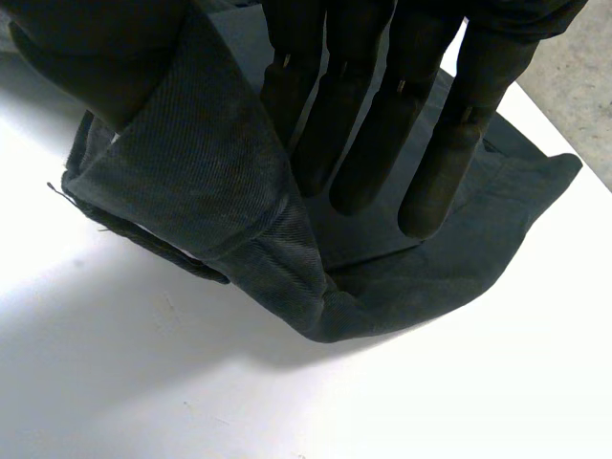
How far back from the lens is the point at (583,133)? 60.5cm
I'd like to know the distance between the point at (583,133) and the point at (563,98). 6.6cm
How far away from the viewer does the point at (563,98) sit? 60.9cm
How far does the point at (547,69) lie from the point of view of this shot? 61.3cm
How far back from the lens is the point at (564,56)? 59.3cm
